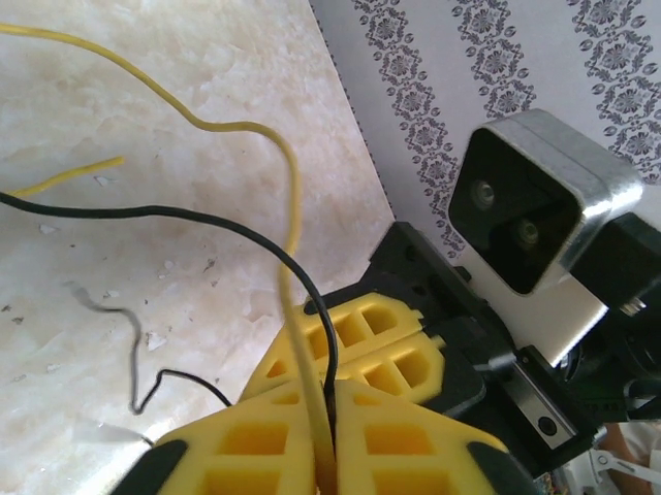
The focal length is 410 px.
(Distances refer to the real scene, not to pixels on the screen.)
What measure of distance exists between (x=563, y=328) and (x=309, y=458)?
0.11m

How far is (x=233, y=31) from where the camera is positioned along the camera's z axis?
0.43m

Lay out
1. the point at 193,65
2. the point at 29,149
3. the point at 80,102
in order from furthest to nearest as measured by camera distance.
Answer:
the point at 193,65 → the point at 80,102 → the point at 29,149

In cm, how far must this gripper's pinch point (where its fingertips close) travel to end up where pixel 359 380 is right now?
2.6

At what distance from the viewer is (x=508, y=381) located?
0.14m

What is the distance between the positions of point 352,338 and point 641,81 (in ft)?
2.00

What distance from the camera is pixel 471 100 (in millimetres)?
616

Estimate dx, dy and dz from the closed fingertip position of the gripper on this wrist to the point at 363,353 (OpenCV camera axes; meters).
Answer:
(0.011, -0.003, 0.030)

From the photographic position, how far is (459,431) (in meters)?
0.07

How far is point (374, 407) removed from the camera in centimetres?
7.6

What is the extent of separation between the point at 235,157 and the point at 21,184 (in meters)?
0.19

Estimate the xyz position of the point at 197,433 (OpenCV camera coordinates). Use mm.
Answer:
(-21, 30, 67)

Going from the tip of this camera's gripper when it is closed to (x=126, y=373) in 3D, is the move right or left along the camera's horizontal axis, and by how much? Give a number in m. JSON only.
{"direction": "left", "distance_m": 0.126}

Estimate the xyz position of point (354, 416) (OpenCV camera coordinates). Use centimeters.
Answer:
(0.6, 3.0, 7.3)

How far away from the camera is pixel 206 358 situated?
0.31 m

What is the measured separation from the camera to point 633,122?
0.54 meters

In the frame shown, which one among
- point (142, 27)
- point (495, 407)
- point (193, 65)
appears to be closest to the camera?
point (495, 407)

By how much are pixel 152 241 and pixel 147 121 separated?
0.324ft

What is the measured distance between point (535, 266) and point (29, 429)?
0.25m

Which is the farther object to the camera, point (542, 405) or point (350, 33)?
point (350, 33)

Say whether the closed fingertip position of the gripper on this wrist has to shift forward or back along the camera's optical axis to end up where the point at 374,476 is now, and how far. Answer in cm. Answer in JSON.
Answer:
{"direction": "back", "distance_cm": 3.7}

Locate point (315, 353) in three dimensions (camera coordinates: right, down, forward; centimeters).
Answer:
(-0.3, 3.3, 13.0)

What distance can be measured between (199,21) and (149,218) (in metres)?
0.22

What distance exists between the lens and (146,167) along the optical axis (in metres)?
0.30

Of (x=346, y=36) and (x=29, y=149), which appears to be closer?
(x=29, y=149)

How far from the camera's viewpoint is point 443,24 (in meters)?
0.60
